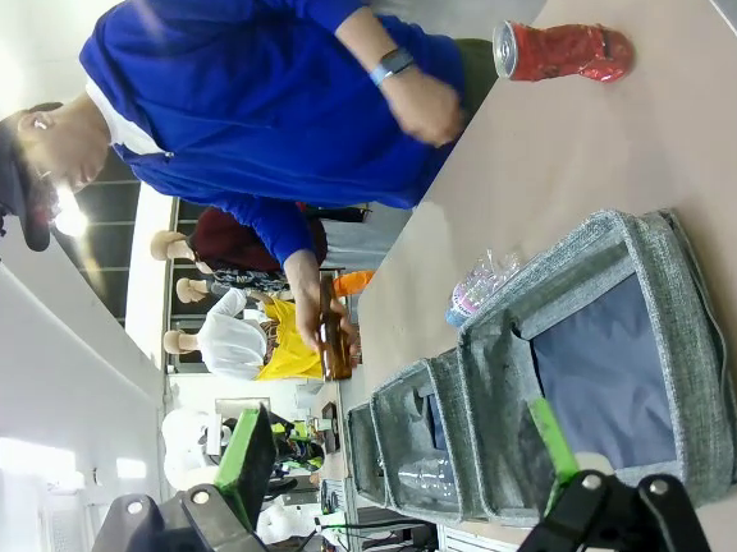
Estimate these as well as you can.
> Is the spot at x=357, y=168 less than 200 centimeters from the camera? (Y/N)
Y
> Is the spot at x=136, y=392 less than 1000 centimeters from the camera? (Y/N)
Y
> Is the spot at x=457, y=153 less than 100 centimeters from the camera? (Y/N)
Y
> Is the spot at x=724, y=497 less than 10 centimeters from the camera? (Y/N)
N
> Is the spot at x=250, y=376 less than 100 centimeters from the camera? (Y/N)
N
> Is the spot at x=129, y=109 less than 30 centimeters from the camera? (Y/N)
N
> From this vantage point, how far off is the spot at x=502, y=119? Tell me briefly.
Its depth is about 56.1 centimeters.
> Between the spot at x=250, y=376 and the spot at x=457, y=153, how far is it? Tell me briefly.
About 223.1 centimeters.
